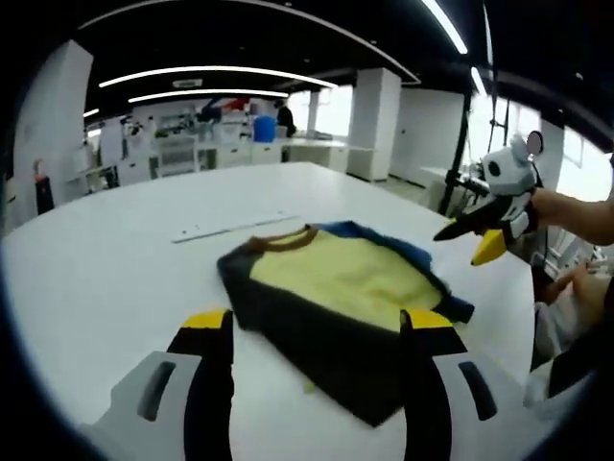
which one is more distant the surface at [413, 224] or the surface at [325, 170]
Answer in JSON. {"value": "surface at [325, 170]"}
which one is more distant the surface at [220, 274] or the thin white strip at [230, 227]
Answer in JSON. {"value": "thin white strip at [230, 227]"}
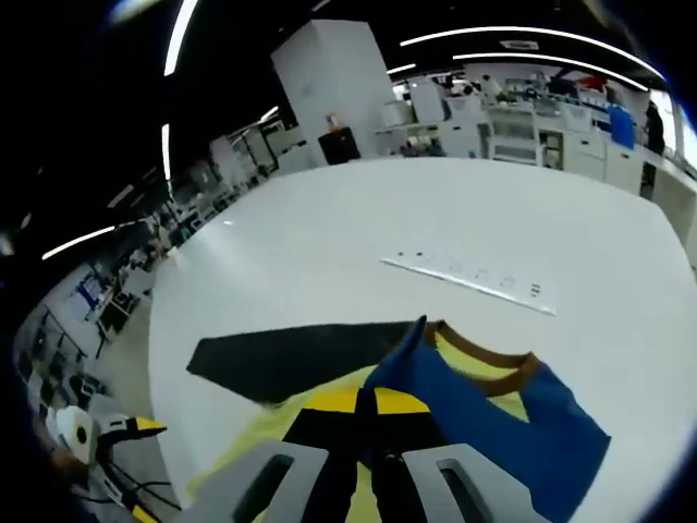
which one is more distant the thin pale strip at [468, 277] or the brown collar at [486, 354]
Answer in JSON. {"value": "thin pale strip"}
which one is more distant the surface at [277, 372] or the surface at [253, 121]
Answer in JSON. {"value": "surface at [253, 121]"}
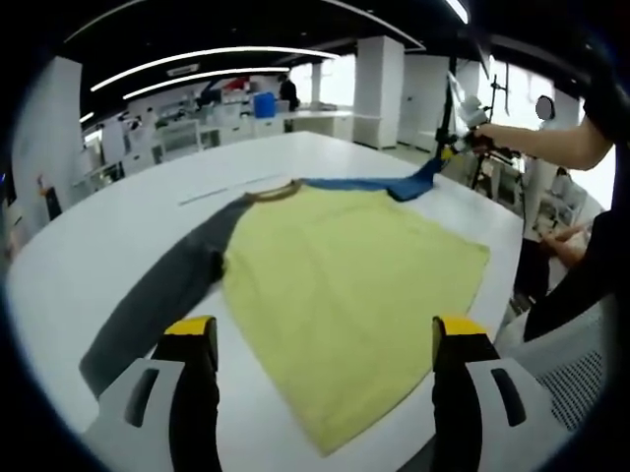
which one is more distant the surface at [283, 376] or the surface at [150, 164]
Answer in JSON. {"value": "surface at [150, 164]"}
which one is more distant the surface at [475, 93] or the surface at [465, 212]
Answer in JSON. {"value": "surface at [475, 93]"}
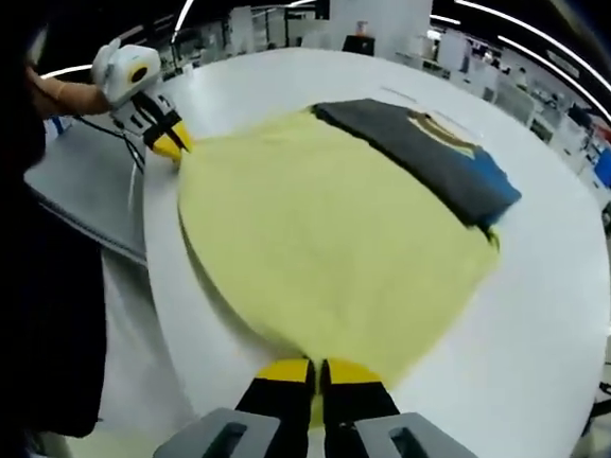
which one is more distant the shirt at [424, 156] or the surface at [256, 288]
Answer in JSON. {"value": "shirt at [424, 156]"}
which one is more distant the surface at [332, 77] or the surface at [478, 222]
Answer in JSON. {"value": "surface at [332, 77]"}
